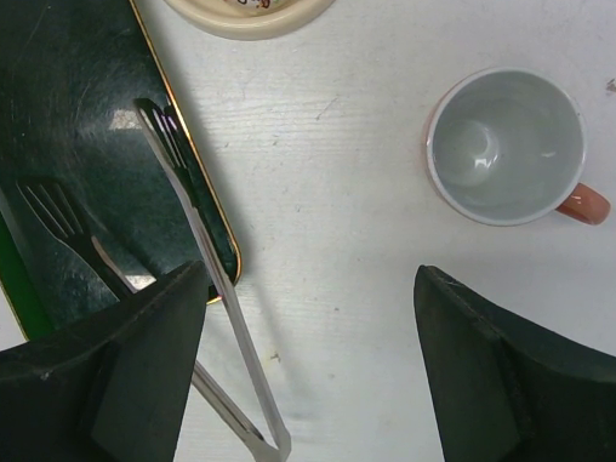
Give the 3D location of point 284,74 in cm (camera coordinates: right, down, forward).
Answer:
(-1.7, -11.4, 34.4)

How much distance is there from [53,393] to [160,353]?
4.4 centimetres

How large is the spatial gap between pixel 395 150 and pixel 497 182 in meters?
0.07

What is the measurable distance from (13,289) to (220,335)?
0.529 ft

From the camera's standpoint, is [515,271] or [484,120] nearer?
[484,120]

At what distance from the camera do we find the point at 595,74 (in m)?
0.32

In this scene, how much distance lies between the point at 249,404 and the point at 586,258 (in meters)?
0.28

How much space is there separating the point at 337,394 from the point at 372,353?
0.142 ft

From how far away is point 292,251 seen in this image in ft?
1.19

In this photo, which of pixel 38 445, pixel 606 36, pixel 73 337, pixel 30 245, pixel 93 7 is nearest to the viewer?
pixel 38 445

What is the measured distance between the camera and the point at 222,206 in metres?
0.36

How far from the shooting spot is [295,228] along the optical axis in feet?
1.18

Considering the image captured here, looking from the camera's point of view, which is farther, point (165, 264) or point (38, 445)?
point (165, 264)

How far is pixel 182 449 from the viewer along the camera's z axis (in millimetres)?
393

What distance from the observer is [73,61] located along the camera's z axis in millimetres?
355

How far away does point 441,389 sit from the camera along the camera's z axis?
0.393 ft

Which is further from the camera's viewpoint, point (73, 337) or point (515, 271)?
point (515, 271)

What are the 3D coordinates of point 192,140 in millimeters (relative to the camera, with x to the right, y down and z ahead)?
(-81, -64, 335)

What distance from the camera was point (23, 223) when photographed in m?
0.38

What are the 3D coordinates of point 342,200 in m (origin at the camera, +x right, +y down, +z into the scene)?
(0.026, -0.023, 0.352)

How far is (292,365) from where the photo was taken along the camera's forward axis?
1.225ft

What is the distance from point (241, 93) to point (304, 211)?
3.87 inches

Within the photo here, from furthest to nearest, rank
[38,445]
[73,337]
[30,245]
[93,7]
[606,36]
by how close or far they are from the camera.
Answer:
1. [30,245]
2. [93,7]
3. [606,36]
4. [73,337]
5. [38,445]
